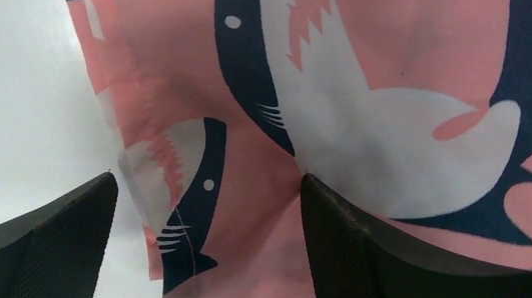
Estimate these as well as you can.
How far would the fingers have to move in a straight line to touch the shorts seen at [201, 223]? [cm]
1.7

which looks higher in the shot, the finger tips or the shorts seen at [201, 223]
the finger tips

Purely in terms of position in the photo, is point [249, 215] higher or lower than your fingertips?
lower

